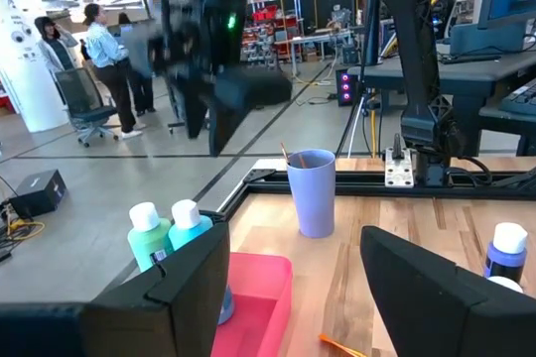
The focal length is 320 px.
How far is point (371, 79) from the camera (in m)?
1.015
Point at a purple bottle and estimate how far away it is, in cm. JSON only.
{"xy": [507, 247], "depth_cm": 32.9}
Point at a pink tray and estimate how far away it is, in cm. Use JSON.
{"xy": [249, 336], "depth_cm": 38.1}
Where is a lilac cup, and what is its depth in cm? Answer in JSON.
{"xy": [311, 179], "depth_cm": 47.7}
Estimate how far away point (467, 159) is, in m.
0.639
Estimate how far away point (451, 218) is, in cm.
52.2
